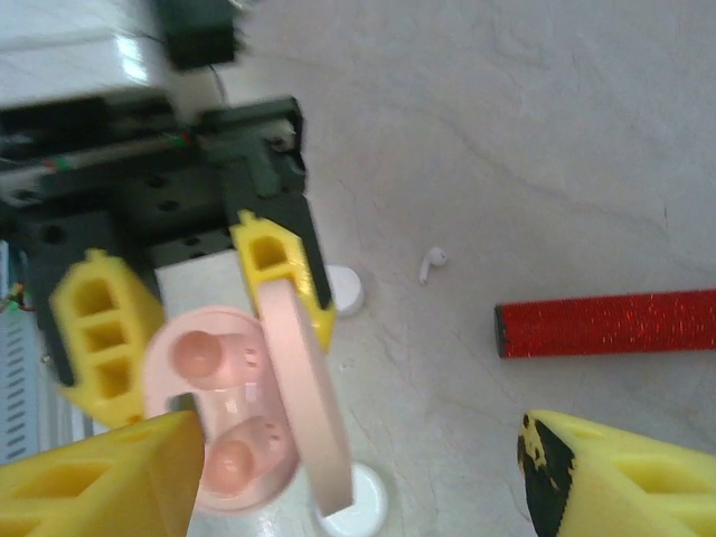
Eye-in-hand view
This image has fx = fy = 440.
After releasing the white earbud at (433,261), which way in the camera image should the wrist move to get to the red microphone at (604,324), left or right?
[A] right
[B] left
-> [A] right
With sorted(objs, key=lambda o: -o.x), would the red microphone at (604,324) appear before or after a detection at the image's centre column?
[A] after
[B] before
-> [B] before
